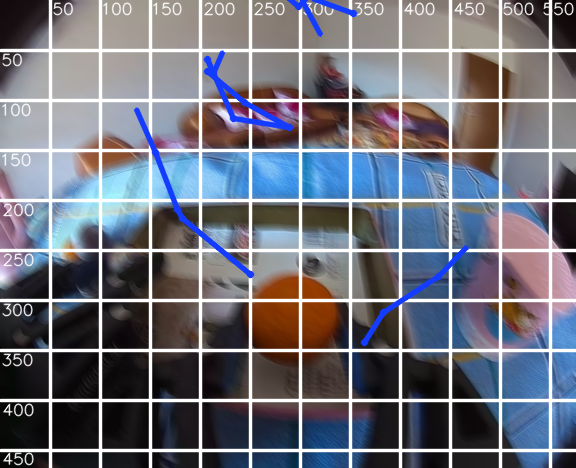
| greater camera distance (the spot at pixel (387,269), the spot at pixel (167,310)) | The spot at pixel (167,310). |
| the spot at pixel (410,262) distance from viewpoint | 18.3 cm. |
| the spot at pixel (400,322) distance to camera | 9.9 cm. |
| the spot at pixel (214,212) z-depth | 19.1 cm. |
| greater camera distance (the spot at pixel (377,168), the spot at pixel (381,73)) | The spot at pixel (381,73). |
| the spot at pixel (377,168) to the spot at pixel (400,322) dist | 17.4 cm. |
